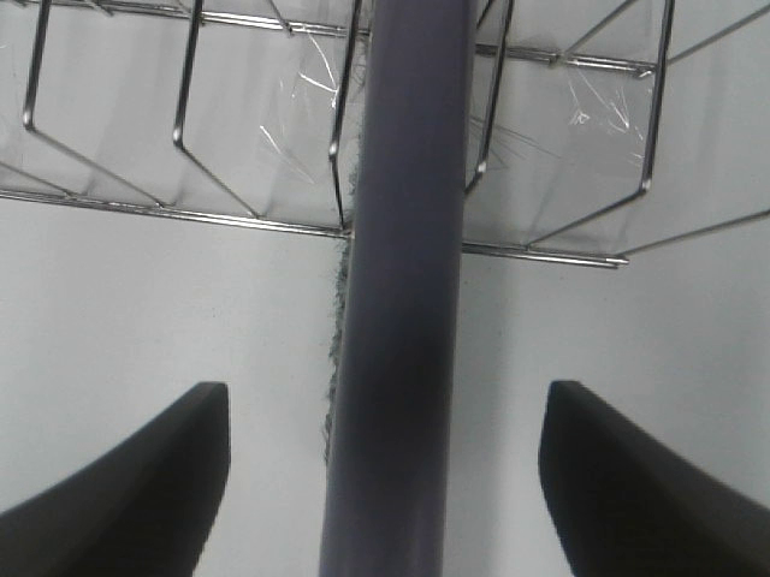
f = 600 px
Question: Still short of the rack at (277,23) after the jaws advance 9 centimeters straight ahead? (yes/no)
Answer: Yes.

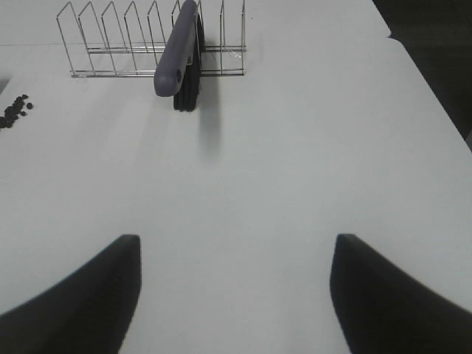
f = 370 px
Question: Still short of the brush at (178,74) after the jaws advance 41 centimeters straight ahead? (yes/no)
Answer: No.

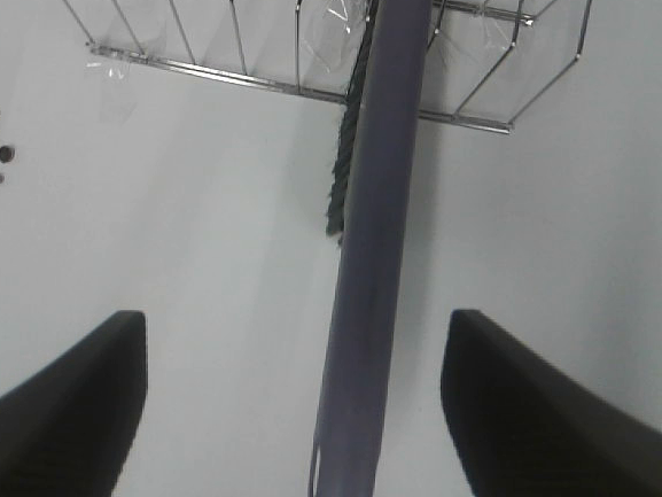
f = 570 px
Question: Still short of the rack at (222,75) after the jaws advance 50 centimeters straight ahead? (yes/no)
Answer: No.

